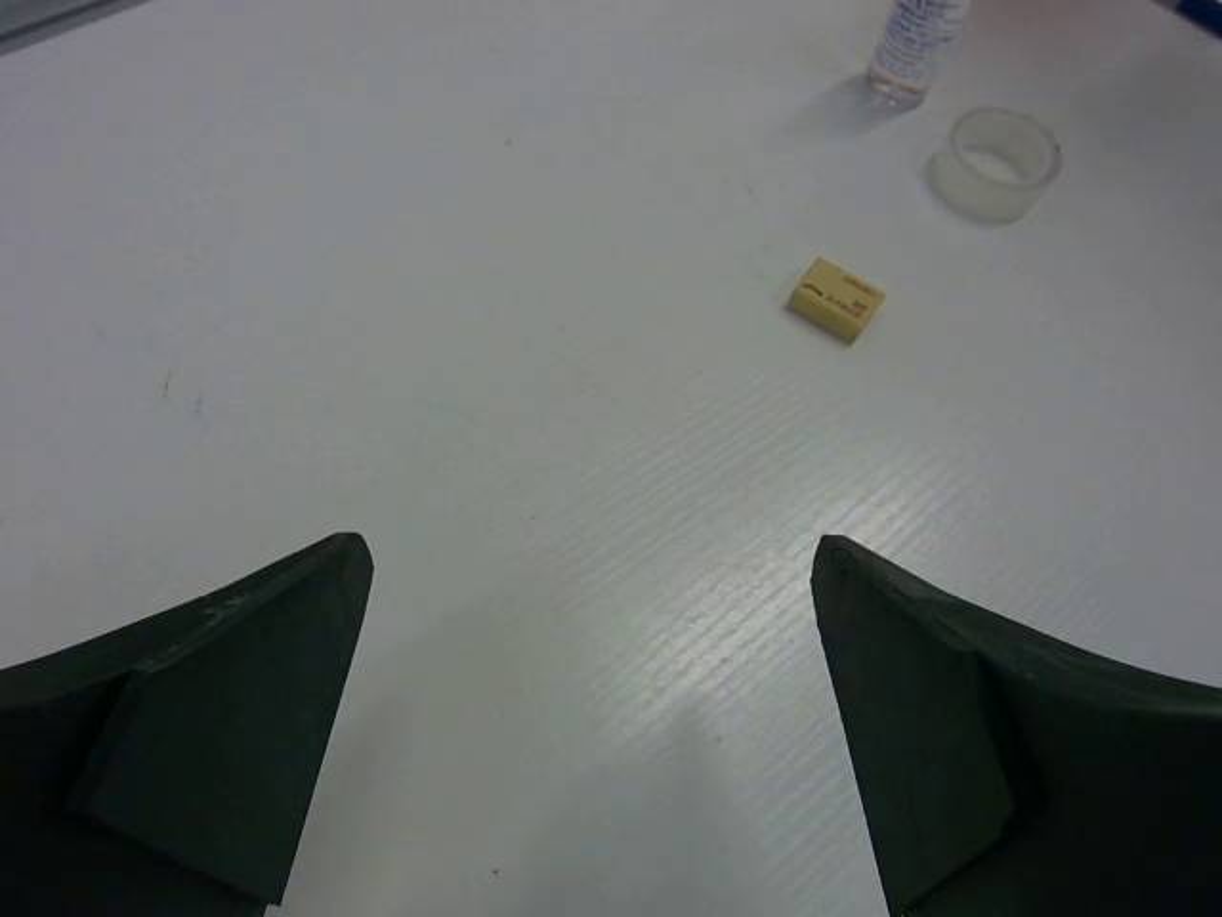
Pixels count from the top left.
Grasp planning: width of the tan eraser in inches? 1.3 inches.
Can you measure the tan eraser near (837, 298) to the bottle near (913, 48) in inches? 5.3 inches.
